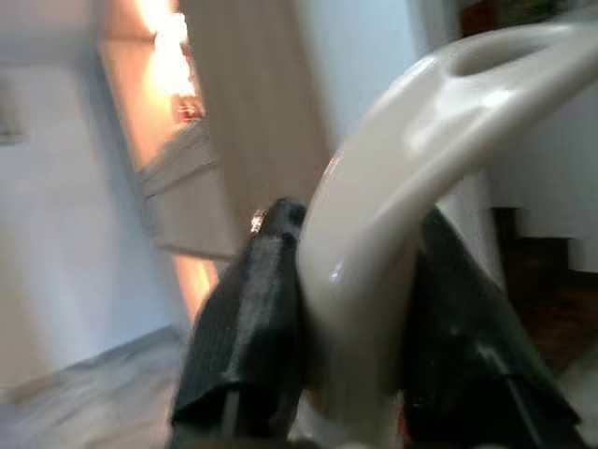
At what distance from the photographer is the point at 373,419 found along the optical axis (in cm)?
6.8

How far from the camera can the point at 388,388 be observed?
0.065 m

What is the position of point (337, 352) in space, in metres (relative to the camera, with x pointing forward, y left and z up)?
(0.064, -0.007, -0.023)

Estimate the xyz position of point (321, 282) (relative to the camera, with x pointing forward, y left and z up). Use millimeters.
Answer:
(63, -4, -11)

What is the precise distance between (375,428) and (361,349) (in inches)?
0.74

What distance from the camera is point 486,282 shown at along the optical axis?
0.217 ft

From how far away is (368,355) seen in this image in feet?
0.206

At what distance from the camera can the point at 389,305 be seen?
2.34 inches

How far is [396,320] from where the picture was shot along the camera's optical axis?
0.061 meters

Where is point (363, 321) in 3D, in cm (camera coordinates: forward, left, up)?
(6.0, -1.0, -1.6)

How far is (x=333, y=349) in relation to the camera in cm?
6.4

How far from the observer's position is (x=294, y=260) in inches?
2.70

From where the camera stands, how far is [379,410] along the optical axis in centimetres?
6.7
